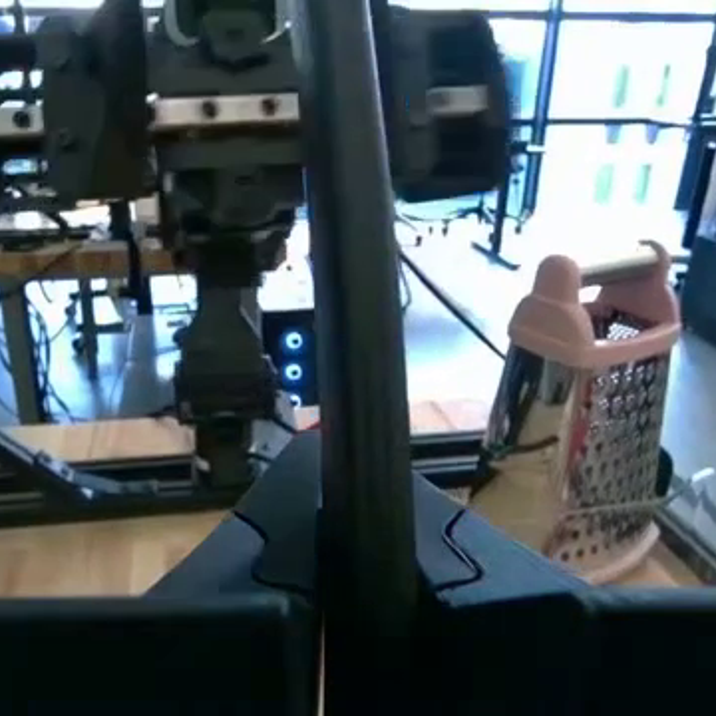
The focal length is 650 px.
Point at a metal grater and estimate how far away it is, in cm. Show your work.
Pixel: (571, 496)
Edge pixels: (496, 400), (660, 417)
Span in pixels = √((660 - 496)² + (417 - 400)²) = 165 px
Physical span ≈ 11.6 cm
Distance from the camera = focal length · physical span / span in pixels = 650 · 11.6 / 165 = 45.7 cm
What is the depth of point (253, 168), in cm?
22.8
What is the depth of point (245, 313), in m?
0.545
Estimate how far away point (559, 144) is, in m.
4.380
